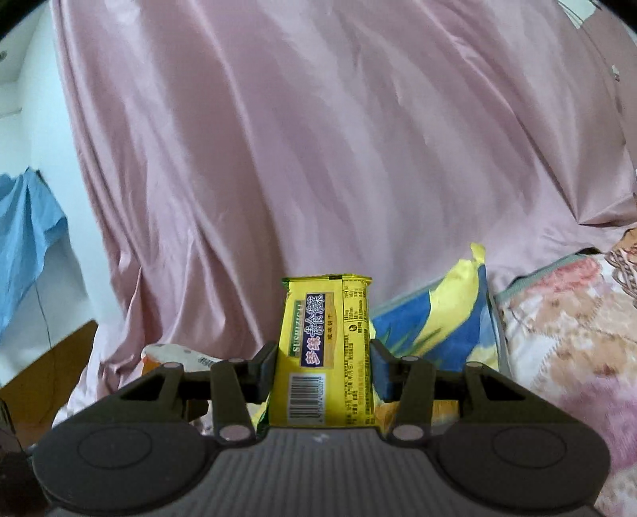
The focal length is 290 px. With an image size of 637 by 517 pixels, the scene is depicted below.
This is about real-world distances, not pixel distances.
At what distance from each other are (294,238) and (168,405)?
0.528 m

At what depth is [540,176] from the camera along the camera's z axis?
1.271 ft

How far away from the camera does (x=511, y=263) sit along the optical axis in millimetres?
406

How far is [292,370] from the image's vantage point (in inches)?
4.77

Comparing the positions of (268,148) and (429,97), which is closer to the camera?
(429,97)

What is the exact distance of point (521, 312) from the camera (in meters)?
0.214

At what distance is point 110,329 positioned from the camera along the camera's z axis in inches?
31.81

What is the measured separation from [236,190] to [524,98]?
541mm

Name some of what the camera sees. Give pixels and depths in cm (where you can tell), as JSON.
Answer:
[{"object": "white packet", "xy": [179, 356]}, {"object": "yellow biscuit packet", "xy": [325, 353], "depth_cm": 12.5}]

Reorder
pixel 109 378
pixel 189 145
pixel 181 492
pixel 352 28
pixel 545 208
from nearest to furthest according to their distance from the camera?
pixel 181 492, pixel 352 28, pixel 545 208, pixel 189 145, pixel 109 378

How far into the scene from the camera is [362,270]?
509mm

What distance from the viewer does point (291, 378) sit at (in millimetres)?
119

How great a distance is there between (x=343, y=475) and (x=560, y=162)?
0.519 metres

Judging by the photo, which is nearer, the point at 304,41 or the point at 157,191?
the point at 304,41

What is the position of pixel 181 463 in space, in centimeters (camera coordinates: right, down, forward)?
(-2.6, 3.5, 4.2)

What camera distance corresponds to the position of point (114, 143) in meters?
0.537

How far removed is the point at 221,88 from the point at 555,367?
0.707 meters

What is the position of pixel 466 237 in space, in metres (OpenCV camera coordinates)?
(0.244, -0.066, 0.454)
